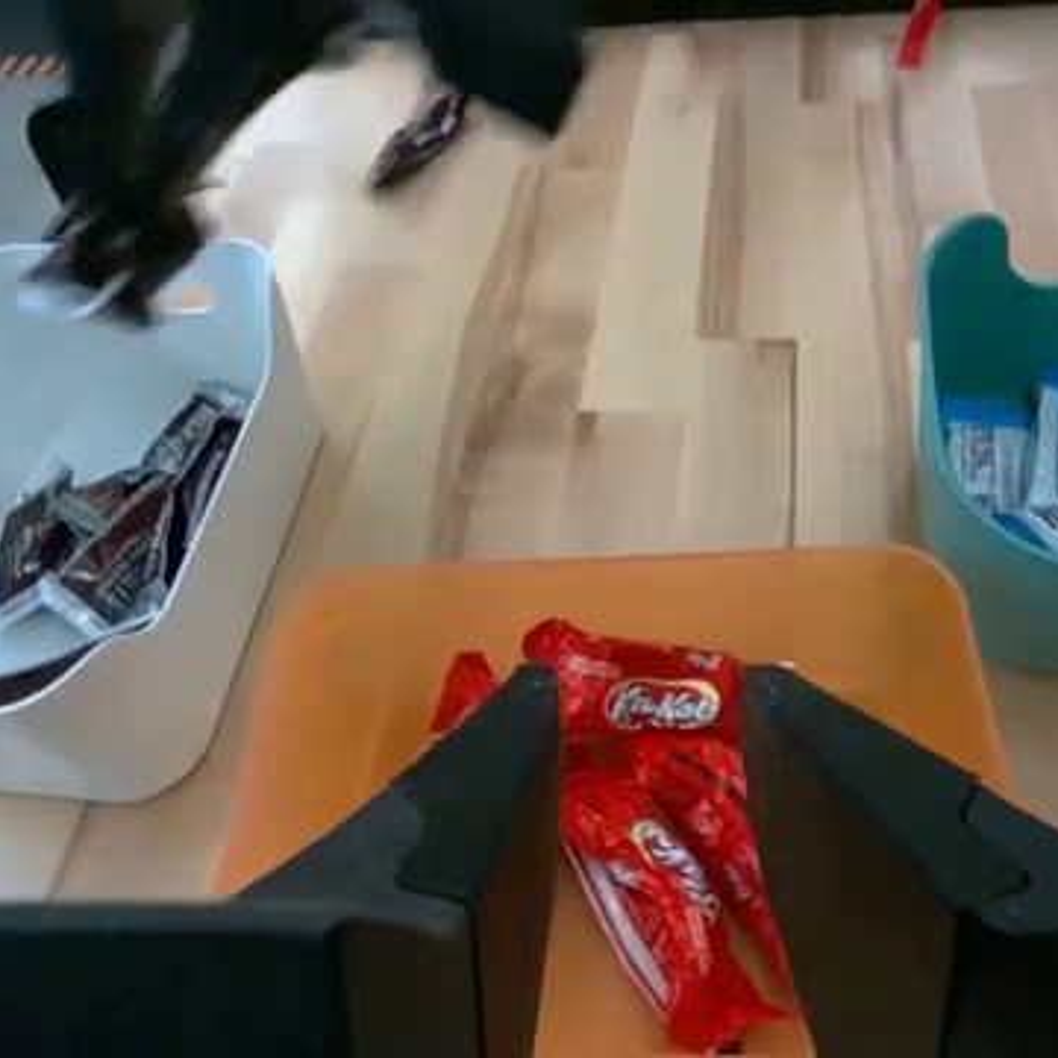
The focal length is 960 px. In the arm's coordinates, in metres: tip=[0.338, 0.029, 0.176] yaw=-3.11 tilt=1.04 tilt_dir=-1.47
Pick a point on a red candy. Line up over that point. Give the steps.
Red candy: pixel (653, 897)
Going straight down, the gripper lands at: (686, 1031)
Error right in the image ≈ -0.006 m
Error up in the image ≈ 0.033 m
Image right, in the arm's axes = (cos(yaw), sin(yaw)) = (cos(-3.11), sin(-3.11)) = (-1.000, -0.032)
Image up, in the arm's axes = (-sin(yaw), cos(yaw)) = (0.032, -1.000)
Move = error right · image right + error up · image up = -0.006 · (-1.000, -0.032) + 0.033 · (0.032, -1.000) = (0.007, -0.033) m
Goal = tip + move = (0.338, 0.029) + (0.007, -0.033) = (0.345, -0.004) m
Length of the move = √(0.007² + (-0.033)²) = 0.034 m
Lined up already (within 0.02 m)? 0.034 ≥ 0.02, so no
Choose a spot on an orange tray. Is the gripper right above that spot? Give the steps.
Orange tray: pixel (841, 612)
Going straight down, the gripper lands at: (686, 1031)
Error right in the image ≈ 0.052 m
Error up in the image ≈ 0.102 m
Image right, in the arm's axes = (cos(yaw), sin(yaw)) = (cos(-3.11), sin(-3.11)) = (-1.000, -0.032)
Image up, in the arm's axes = (-sin(yaw), cos(yaw)) = (0.032, -1.000)
Move = error right · image right + error up · image up = 0.052 · (-1.000, -0.032) + 0.102 · (0.032, -1.000) = (-0.049, -0.104) m
Goal = tip + move = (0.338, 0.029) + (-0.049, -0.104) = (0.289, -0.075) m
Length of the move = √((-0.049)² + (-0.104)²) = 0.115 m
Lined up (within 0.02 m)? 0.115 ≥ 0.02, so no
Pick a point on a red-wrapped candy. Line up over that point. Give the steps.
Red-wrapped candy: pixel (639, 686)
Going straight down, the gripper lands at: (686, 1031)
Error right in the image ≈ -0.007 m
Error up in the image ≈ 0.088 m
Image right, in the arm's axes = (cos(yaw), sin(yaw)) = (cos(-3.11), sin(-3.11)) = (-1.000, -0.032)
Image up, in the arm's axes = (-sin(yaw), cos(yaw)) = (0.032, -1.000)
Move = error right · image right + error up · image up = -0.007 · (-1.000, -0.032) + 0.088 · (0.032, -1.000) = (0.010, -0.088) m
Goal = tip + move = (0.338, 0.029) + (0.010, -0.088) = (0.348, -0.059) m
Length of the move = √(0.010² + (-0.088)²) = 0.089 m
Lined up already (within 0.02 m)? 0.089 ≥ 0.02, so no
